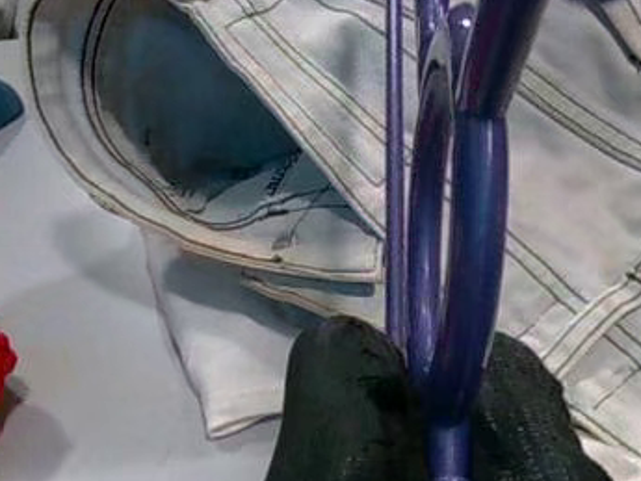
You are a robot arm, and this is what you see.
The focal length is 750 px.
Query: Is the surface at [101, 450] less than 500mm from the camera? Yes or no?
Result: yes
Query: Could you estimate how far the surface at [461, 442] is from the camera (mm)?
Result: About 68mm.
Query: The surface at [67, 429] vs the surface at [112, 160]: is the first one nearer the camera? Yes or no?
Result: yes
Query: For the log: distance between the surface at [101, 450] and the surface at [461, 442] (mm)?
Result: They're about 232mm apart.
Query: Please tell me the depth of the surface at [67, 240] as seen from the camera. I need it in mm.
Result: The depth is 409mm.
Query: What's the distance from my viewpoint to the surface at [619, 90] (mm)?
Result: The camera is 270mm from the surface at [619, 90].
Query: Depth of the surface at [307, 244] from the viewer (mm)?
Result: The camera is 279mm from the surface at [307, 244].
